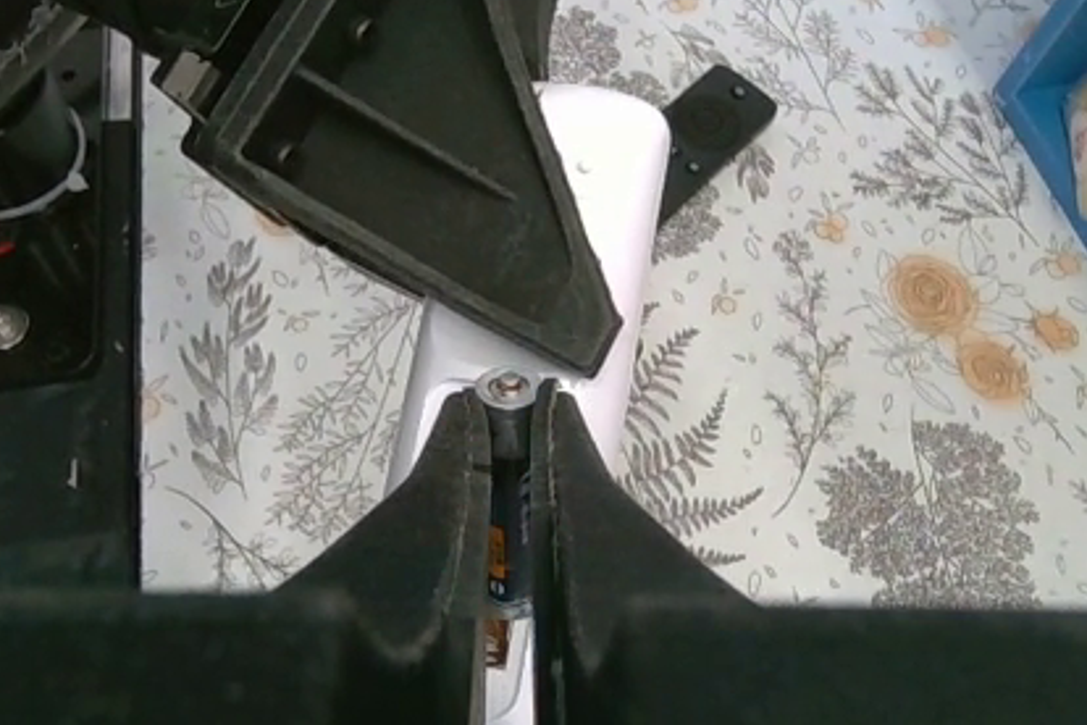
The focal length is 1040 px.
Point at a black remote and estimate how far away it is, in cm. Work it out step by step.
Position in the image: (720, 114)
Opposite edges: (665, 107), (721, 167)
Size in pixels = sqrt((721 - 665)^2 + (167 - 107)^2) = 82 px
Actual size ≈ 3.8 cm
Distance from the camera = focal length * actual size / size in pixels = 1040 * 3.8 / 82 = 48.2 cm
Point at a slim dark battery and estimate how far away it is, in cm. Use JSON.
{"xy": [510, 392], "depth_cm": 14.3}
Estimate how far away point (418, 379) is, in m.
0.207
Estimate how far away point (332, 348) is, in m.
0.416
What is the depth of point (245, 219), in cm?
44.2
